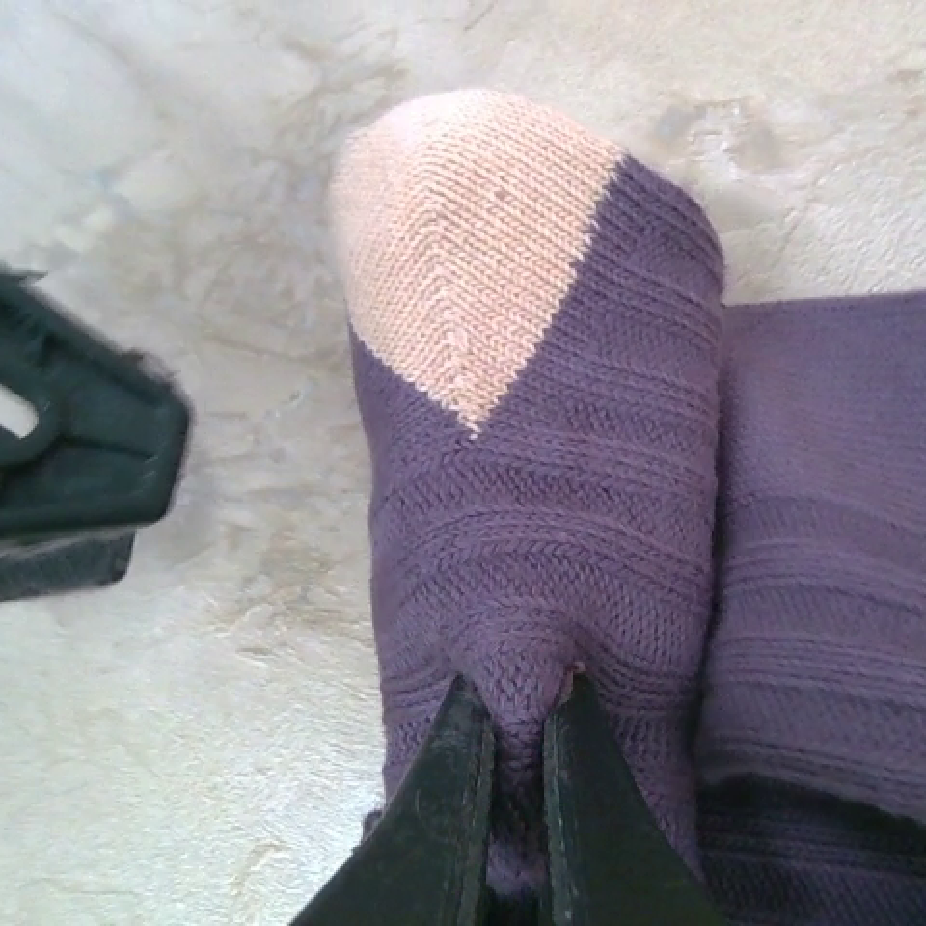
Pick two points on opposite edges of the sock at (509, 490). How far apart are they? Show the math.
Real size: about 4.7 cm
Edges: (373, 503), (715, 472)
Size in the image = sqrt((715 - 373)^2 + (503 - 472)^2) = 343 px
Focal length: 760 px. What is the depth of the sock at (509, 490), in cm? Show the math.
Depth = focal length * real size / size in the image = 760 * 4.7 / 343 = 10.4 cm
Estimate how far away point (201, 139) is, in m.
0.229
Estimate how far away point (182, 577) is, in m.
0.166
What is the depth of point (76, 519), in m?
0.079
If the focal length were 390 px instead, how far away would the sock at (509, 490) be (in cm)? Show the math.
Depth = focal length * real size / size in the image = 390 * 4.7 / 343 = 5.3 cm
